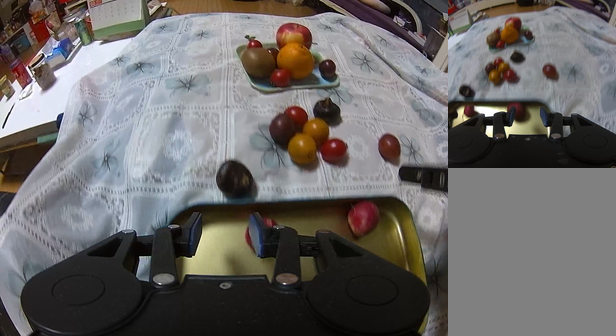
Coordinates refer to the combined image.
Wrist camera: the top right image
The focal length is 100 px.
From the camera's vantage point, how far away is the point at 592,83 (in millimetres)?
256

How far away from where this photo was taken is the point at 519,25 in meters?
0.353

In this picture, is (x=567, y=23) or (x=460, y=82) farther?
(x=567, y=23)

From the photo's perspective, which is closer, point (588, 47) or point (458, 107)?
point (458, 107)

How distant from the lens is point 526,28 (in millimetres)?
395

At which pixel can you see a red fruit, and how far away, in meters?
(519, 110), 0.204 meters

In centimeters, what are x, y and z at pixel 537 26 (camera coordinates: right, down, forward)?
(2.7, -27.5, 39.8)

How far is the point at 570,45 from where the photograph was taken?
0.329m

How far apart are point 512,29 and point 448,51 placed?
50.9cm

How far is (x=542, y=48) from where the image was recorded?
326 millimetres

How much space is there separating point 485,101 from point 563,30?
0.414 meters

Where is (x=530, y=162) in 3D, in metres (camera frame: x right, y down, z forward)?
(-0.001, 0.039, 0.036)

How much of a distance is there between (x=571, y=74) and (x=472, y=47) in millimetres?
437

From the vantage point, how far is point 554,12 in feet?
1.847

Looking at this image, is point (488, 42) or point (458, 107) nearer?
point (458, 107)

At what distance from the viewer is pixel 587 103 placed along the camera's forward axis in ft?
0.746

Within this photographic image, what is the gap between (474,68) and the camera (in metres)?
0.290

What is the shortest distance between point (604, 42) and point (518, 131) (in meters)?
0.505
